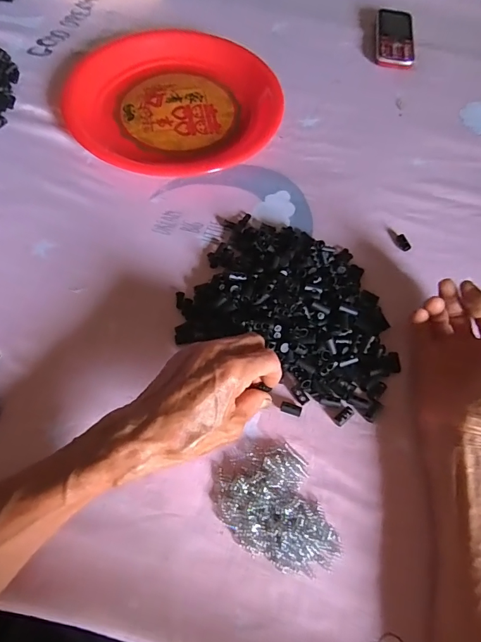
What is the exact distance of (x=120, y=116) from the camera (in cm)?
49.7

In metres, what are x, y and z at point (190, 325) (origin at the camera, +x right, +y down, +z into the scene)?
(-0.047, 0.004, 0.381)

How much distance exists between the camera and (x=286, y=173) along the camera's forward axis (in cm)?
47.8

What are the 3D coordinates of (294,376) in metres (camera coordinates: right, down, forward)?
(0.049, 0.050, 0.365)

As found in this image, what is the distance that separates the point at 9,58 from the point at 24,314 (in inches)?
15.65

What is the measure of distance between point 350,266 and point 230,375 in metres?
0.208

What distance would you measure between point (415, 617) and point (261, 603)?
11.4 centimetres

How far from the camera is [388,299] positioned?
15.92 inches

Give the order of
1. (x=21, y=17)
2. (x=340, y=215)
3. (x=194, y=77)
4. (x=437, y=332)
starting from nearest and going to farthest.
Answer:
(x=437, y=332), (x=340, y=215), (x=194, y=77), (x=21, y=17)

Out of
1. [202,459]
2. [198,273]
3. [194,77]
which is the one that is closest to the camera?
[202,459]

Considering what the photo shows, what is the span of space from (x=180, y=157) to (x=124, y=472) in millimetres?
362

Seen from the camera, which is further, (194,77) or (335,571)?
(194,77)

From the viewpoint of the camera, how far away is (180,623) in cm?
28.2

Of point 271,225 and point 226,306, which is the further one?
point 271,225

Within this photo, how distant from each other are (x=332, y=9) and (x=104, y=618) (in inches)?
32.59

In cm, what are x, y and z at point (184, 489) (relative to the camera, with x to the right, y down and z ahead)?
(-4.5, 13.4, 32.2)

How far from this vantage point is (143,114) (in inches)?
19.85

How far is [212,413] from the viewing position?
11.01 inches

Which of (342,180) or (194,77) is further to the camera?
(194,77)

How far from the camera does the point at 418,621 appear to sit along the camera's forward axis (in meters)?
0.294

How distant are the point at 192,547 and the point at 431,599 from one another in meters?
0.177

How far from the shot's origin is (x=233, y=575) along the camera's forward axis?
0.298 meters

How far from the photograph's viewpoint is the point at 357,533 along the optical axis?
12.41 inches
